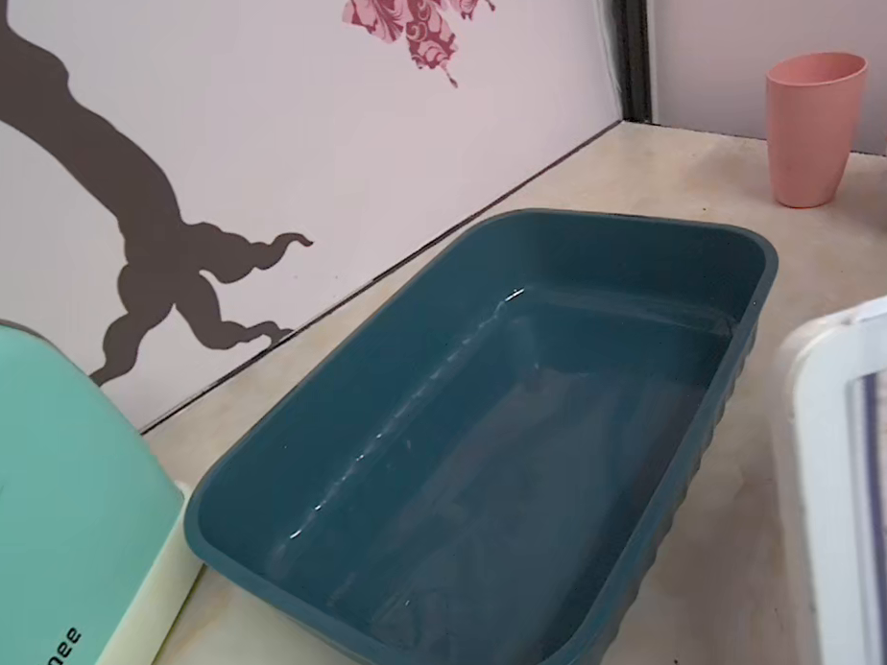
The pink cup: how wide in cm?
Somewhere near 7.3 cm.
How far away from the viewer does the pink cup sit in cm?
About 51.2 cm from the camera.
